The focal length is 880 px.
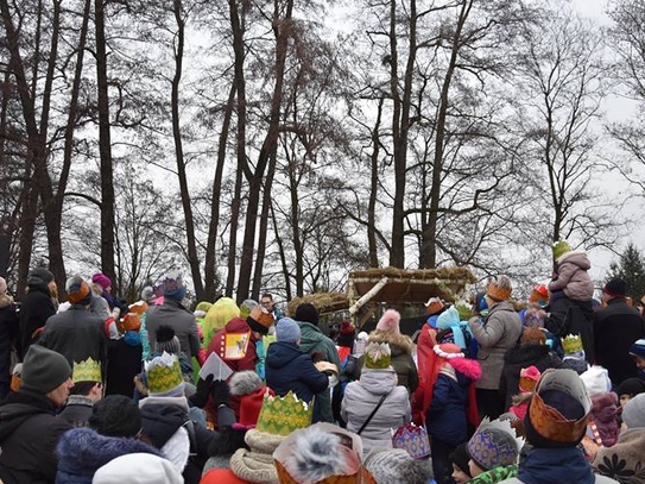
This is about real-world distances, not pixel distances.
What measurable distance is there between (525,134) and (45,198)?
15437 millimetres

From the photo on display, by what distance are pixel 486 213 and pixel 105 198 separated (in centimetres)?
1253

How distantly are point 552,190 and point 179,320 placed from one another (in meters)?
24.3

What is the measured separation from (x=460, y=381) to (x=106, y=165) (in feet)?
51.3

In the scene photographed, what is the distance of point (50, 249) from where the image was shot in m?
20.8

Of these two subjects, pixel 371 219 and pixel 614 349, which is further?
pixel 371 219

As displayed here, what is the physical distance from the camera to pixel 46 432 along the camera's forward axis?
4.49m

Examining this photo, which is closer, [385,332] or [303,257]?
[385,332]

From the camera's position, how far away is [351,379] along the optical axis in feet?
28.8

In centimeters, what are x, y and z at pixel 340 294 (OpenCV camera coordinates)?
(41, 119, 2000)

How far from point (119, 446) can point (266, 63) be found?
21.6m

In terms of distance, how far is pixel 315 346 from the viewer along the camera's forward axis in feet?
27.9

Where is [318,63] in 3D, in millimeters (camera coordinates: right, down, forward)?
(-93, -4824, 23733)

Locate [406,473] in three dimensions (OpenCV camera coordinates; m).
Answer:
(0.35, 0.97, 3.67)

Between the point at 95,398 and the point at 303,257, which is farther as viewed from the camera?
the point at 303,257

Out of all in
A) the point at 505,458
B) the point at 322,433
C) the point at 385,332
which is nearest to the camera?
the point at 322,433

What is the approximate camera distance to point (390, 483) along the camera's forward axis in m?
3.66

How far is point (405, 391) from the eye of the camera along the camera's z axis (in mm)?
6954

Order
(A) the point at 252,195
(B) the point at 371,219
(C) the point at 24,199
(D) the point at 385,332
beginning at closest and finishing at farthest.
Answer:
(D) the point at 385,332, (C) the point at 24,199, (A) the point at 252,195, (B) the point at 371,219

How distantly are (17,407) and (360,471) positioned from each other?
2.41 meters

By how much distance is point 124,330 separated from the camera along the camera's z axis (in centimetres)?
1030

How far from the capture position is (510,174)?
92.7 feet

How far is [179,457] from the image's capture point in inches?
193
